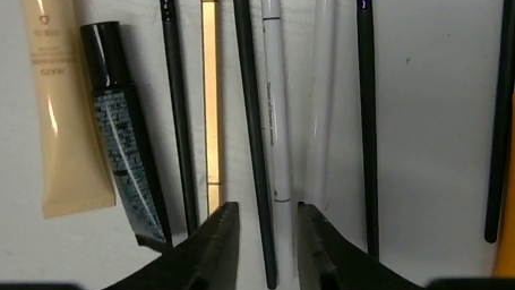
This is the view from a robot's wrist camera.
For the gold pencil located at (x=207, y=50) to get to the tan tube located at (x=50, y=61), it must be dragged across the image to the left.
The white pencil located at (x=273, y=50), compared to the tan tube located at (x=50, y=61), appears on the right side in the image.
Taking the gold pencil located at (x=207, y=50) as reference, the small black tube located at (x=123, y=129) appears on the left side in the photo.
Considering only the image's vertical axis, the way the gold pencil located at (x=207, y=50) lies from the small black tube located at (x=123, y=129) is up.
